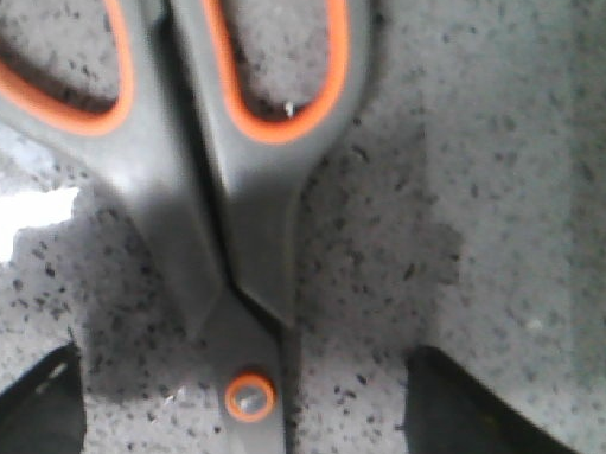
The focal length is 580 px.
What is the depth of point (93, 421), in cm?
13.5
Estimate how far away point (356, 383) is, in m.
0.134
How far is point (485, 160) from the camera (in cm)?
12.0
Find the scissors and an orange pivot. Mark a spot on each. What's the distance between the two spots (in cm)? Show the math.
Scissors: at (214, 196), depth ≈ 11.5 cm
Orange pivot: at (250, 396), depth ≈ 12.3 cm
Gap across the image ≈ 4.3 cm
Depth gap = 12.3 - 11.5 = 0.8 cm
Straight-line distance = sqrt(gap across the image^2 + depth gap^2) = sqrt(4.3^2 + 0.8^2) = 4.4 cm
